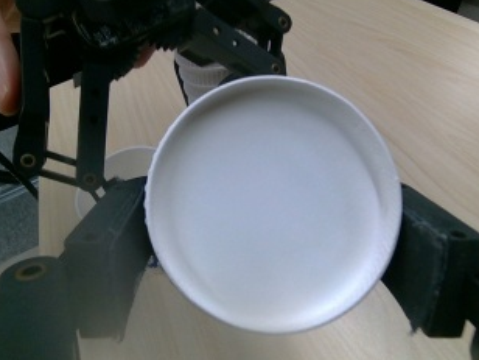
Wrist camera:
Before the grasp: does the paper cup at (274, 194) fit within a 32mm grip aperture?
=> no
From the camera, how far is the paper cup at (274, 194)?
=> about 81mm
